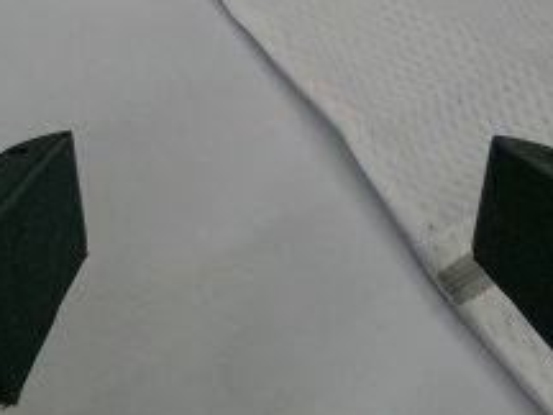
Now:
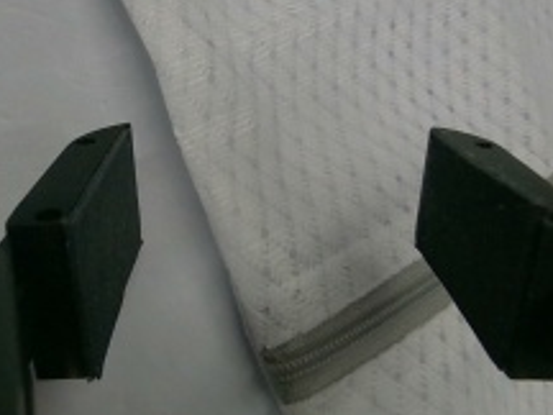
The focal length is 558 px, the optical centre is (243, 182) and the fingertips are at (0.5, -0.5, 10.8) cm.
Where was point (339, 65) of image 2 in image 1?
[443, 121]
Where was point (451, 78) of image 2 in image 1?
[520, 120]
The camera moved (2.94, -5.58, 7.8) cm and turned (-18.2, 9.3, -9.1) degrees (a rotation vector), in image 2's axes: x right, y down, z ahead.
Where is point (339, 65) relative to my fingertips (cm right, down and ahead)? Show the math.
In image 1: (443, 121)
Lens distortion: small
Without the rotation = (443, 121) rotated by (18.2, -9.3, 9.1) degrees = (379, -36)
Shift in y = -36 − 65 = -101 px
Pixels from centre = -36 − 182 = -218 px
Depth = (focal length × move down − pixels from centre × move ahead) / shift = (558 × (-5.58) − (-218) × 7.8) / (-101) = (-3113.64 − (-1700.4)) / (-101) = -1413.24 / (-101) = 14.0 cm
Right of the camera = (x − centre x) × depth / focal length = (339 − 243) × 14.0 / 558 = 2.4 cm
Down from the camera = (y − centre y) × depth / focal length = (65 − 182) × 14.0 / 558 = -2.9 cm
Offset = (right, down, depth) − fingertips = (2.4, -2.9, 14.0) − (0.5, -0.5, 10.8) = (1.9, -2.4, 3.2) cm
Between the fingers? no
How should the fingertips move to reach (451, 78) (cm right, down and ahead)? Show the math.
In image 1: (520, 120)
Lens distortion: small
Without the rotation = (520, 120) rotated by (18.2, -9.3, 9.1) degrees = (451, -21)
Shift in y = -21 − 78 = -99 px
Pixels from centre = -21 − 182 = -203 px
Depth = (focal length × move down − pixels from centre × move ahead) / shift = (558 × (-5.58) − (-203) × 7.8) / (-99) = (-3113.64 − (-1583.4)) / (-99) = -1530.24 / (-99) = 15.5 cm
Right of the camera = (x − centre x) × depth / focal length = (451 − 243) × 15.5 / 558 = 5.8 cm
Down from the camera = (y − centre y) × depth / focal length = (78 − 182) × 15.5 / 558 = -2.9 cm
Offset = (right, down, depth) − fingertips = (5.8, -2.9, 15.5) − (0.5, -0.5, 10.8) = (5.3, -2.4, 4.7) cm
Between the fingers? no
